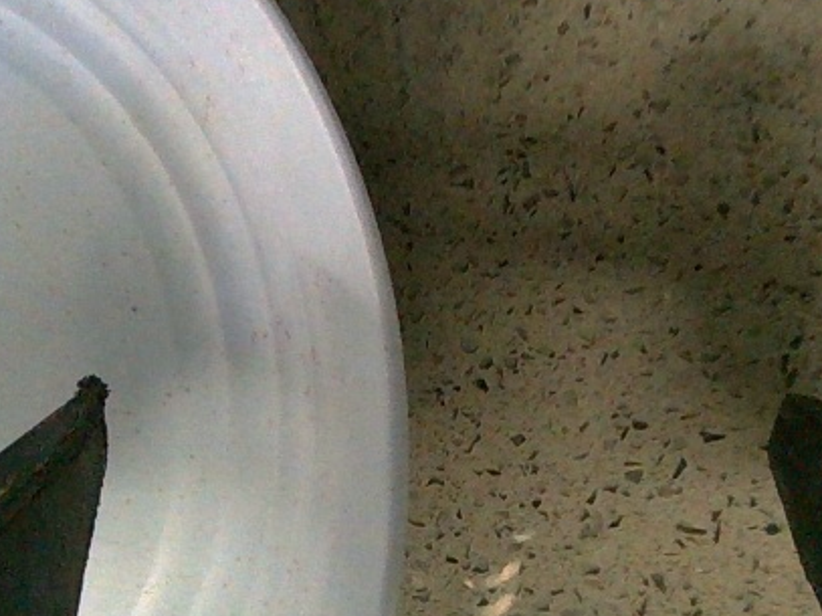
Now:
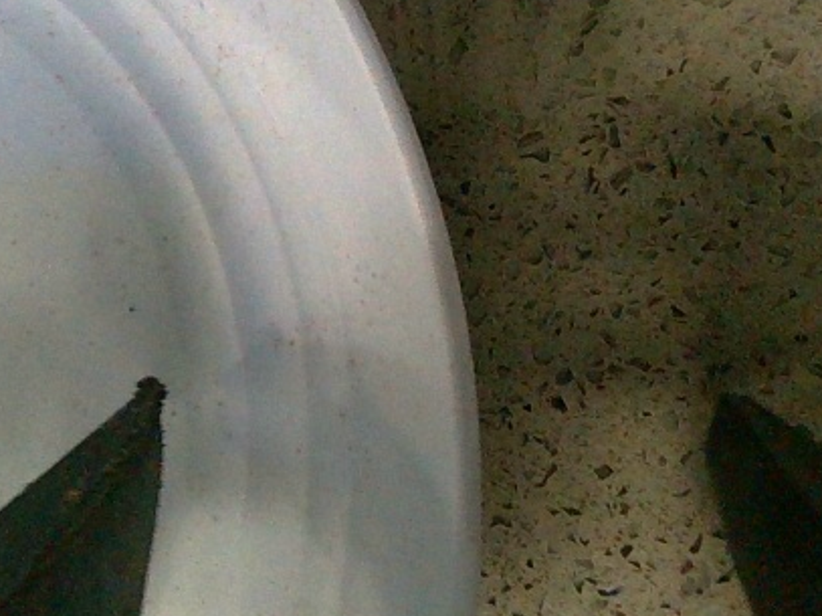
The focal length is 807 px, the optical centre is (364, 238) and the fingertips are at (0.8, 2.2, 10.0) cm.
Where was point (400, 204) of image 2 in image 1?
[348, 222]
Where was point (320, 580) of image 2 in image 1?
[286, 530]
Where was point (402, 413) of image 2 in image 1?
[350, 394]
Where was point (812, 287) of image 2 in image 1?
[683, 289]
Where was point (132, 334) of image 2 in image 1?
[134, 329]
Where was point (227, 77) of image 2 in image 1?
[212, 121]
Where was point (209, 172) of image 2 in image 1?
[197, 198]
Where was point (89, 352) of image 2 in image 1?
[99, 344]
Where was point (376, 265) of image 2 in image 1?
[331, 272]
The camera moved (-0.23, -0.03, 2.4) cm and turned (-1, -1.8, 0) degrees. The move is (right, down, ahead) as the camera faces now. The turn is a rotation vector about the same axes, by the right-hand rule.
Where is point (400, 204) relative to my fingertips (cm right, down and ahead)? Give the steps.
In image 1: (348, 222)
Lens distortion: small
With the camera's turn undone = (348, 222) rotated by (1, 1.8, 0) degrees = (373, 208)
Parallax in x = 373 − 400 = -27 px
Pixels from centre = 373 − 364 = 9 px
Depth = (focal length × move right − pixels from centre × move ahead) / parallax = (807 × (-0.23) − 9 × 2.4) / (-27) = (-185.61 − 21.6) / (-27) = -207.21 / (-27) = 7.7 cm
Right of the camera = (x − centre x) × depth / focal length = (400 − 364) × 7.7 / 807 = 0.3 cm
Down from the camera = (y − centre y) × depth / focal length = (204 − 238) × 7.7 / 807 = -0.3 cm
Offset = (right, down, depth) − fingertips = (0.3, -0.3, 7.7) − (0.8, 2.2, 10.0) = (-0.5, -2.5, -2.3) cm
If I closed now, would that point be between the fingertips? no
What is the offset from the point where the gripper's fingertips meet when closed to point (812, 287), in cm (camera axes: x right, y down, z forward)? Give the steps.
In image 1: (683, 289)
Lens distortion: small
With the camera's turn undone = (683, 289) rotated by (1, 1.8, 0) degrees = (712, 275)
Parallax in x = 712 − 812 = -100 px
Pixels from centre = 712 − 364 = 348 px
Depth = (focal length × move right − pixels from centre × move ahead) / parallax = (807 × (-0.23) − 348 × 2.4) / (-100) = (-185.61 − 835.2) / (-100) = -1020.81 / (-100) = 10.2 cm
Right of the camera = (x − centre x) × depth / focal length = (812 − 364) × 10.2 / 807 = 5.7 cm
Down from the camera = (y − centre y) × depth / focal length = (287 − 238) × 10.2 / 807 = 0.6 cm
Offset = (right, down, depth) − fingertips = (5.7, 0.6, 10.2) − (0.8, 2.2, 10.0) = (4.9, -1.6, 0.2) cm
If I closed now, would that point be between the fingertips? maybe
